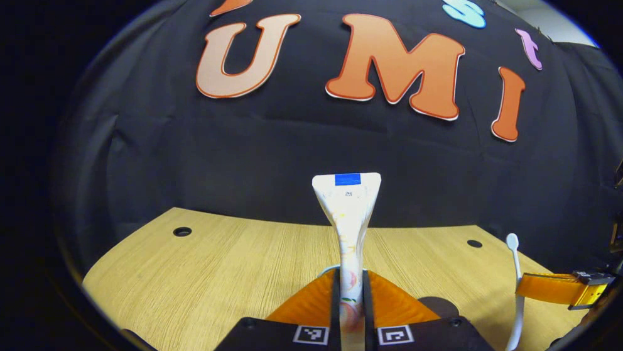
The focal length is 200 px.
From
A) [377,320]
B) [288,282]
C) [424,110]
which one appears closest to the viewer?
[377,320]

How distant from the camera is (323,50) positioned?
0.513m

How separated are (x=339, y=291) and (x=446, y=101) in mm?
669

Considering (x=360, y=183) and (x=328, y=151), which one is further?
(x=328, y=151)

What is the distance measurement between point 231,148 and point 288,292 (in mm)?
489

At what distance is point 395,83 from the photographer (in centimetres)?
50.7

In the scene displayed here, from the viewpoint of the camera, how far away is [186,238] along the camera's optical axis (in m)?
0.489

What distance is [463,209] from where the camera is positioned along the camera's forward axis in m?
0.589

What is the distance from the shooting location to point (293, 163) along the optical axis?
0.599m

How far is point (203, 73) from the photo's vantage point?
0.556 metres

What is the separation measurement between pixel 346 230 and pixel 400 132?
523 millimetres

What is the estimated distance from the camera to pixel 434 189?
22.85 inches

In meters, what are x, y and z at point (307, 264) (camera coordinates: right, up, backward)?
(-0.017, -0.244, -0.447)

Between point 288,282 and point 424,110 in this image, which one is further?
point 424,110

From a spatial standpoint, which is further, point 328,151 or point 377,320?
point 328,151

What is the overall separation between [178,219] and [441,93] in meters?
1.005

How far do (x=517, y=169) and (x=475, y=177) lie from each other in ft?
0.971

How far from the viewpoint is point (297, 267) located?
0.433 metres

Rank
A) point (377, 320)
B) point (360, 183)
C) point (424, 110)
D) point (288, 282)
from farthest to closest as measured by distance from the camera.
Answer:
point (424, 110), point (288, 282), point (360, 183), point (377, 320)

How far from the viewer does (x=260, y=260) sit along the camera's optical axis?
447 millimetres

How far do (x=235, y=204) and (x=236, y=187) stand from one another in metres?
0.069

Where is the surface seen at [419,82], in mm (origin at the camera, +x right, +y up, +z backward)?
(316, 337, -494)

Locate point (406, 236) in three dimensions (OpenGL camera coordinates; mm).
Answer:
(310, -231, -582)
